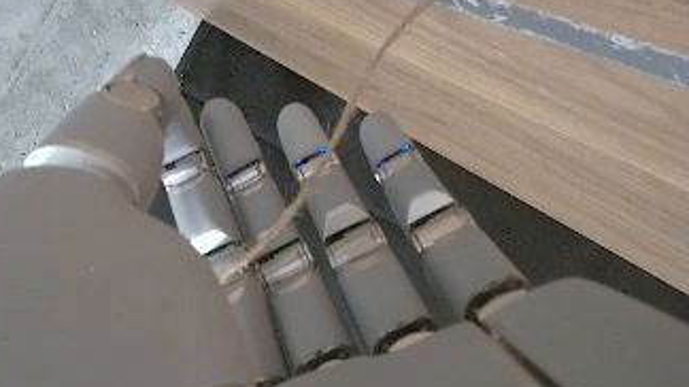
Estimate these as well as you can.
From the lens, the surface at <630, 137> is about 11.5 in away.
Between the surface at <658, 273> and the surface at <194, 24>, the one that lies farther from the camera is the surface at <194, 24>.
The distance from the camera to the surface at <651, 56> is 9.1 in.
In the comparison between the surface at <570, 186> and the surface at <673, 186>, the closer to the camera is the surface at <673, 186>.
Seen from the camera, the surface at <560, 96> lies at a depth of 11.9 in.
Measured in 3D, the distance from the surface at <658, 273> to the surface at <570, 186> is 4.3 in.
